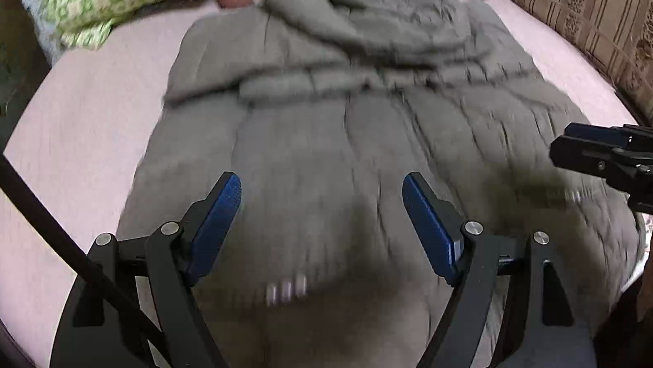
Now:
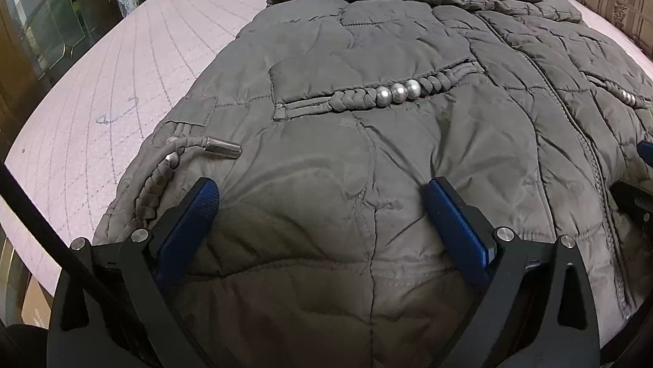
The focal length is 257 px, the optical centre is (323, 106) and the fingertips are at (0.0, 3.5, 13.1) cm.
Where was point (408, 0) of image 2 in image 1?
[317, 102]
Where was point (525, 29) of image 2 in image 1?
[460, 126]
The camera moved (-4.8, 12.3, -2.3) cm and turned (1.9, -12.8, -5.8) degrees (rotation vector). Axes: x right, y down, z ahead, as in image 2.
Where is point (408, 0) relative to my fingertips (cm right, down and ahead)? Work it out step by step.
Match in image 1: (317, 102)
Lens distortion: too large to triangulate
Estimated depth ~ 25.1 cm
Right of the camera ~ 9.3 cm
Down from the camera ~ -11.5 cm
Offset = (right, down, depth) - fingertips = (9.3, -11.5, 25.1) - (0.0, 3.5, 13.1) = (9.3, -15.0, 12.0) cm
If I closed now, would that point be between the fingertips? no
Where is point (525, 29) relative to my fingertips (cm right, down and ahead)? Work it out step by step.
Match in image 1: (460, 126)
Lens distortion: too large to triangulate
Estimated depth ~ 20.3 cm
Right of the camera ~ 21.8 cm
Down from the camera ~ -8.3 cm
Offset = (right, down, depth) - fingertips = (21.8, -8.3, 20.3) - (0.0, 3.5, 13.1) = (21.8, -11.8, 7.2) cm
If I closed now, would that point be between the fingertips? no
